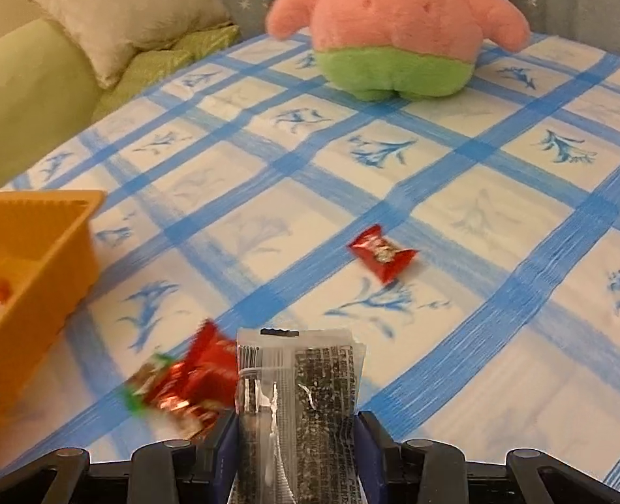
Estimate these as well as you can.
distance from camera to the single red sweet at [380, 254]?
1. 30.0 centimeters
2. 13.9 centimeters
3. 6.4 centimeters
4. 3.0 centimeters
1
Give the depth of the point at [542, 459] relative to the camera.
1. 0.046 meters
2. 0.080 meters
2
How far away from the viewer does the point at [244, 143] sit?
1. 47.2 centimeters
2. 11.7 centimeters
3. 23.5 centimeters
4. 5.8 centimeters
1
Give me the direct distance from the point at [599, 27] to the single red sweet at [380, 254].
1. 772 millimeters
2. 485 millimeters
2
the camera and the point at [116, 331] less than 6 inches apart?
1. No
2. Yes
1
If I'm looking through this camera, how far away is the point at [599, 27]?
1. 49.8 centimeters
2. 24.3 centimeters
1
